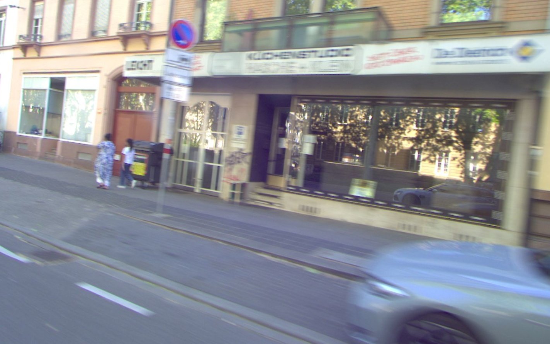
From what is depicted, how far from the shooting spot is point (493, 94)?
8507 millimetres

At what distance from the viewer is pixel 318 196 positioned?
10.2 m

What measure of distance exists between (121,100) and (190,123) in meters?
4.17

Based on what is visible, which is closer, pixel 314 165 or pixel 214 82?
pixel 214 82

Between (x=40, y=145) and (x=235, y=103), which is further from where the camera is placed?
(x=40, y=145)

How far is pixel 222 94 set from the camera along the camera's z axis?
12.1 m

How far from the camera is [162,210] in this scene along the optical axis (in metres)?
8.43

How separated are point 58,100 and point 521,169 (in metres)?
17.4

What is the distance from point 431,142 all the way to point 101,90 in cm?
1423

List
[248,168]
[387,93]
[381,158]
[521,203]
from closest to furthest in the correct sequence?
[521,203] < [387,93] < [248,168] < [381,158]

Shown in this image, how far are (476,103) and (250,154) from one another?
5764 millimetres

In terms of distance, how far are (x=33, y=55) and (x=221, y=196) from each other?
12381 millimetres

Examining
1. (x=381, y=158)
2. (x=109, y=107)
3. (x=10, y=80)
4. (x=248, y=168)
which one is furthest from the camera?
(x=10, y=80)

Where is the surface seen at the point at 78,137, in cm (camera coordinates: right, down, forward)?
(-814, -135, 1515)

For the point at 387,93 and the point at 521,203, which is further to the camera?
the point at 387,93

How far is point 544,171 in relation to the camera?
8.11 m

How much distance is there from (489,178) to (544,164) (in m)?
0.98

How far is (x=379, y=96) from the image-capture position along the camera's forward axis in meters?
9.54

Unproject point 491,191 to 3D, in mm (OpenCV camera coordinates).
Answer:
(4928, 426, 9198)

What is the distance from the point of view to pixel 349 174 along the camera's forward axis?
11051 mm

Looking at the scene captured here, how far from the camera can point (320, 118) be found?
14.3 m

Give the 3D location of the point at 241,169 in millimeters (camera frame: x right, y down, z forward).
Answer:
(-1030, -77, 11330)

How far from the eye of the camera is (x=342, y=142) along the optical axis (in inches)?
620
